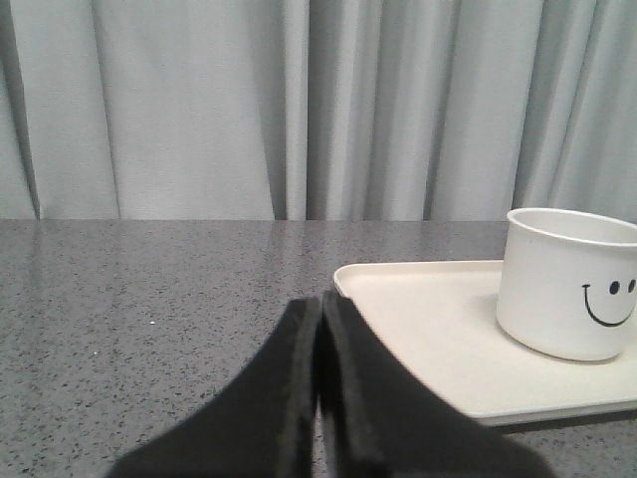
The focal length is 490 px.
Of pixel (203,53) and pixel (370,182), which has the smaller depth?
Answer: Pixel (203,53)
I want to know how far pixel (315,200) is from pixel (203,53). (Unit: m) A rough figure will do.
Answer: Around 0.24 m
please estimate depth for pixel (299,365)
(Unit: m) A rough figure will do.
Answer: Around 0.08 m
Figure out whether pixel (95,319) or pixel (476,409) is nearer the camera.
Answer: Pixel (476,409)
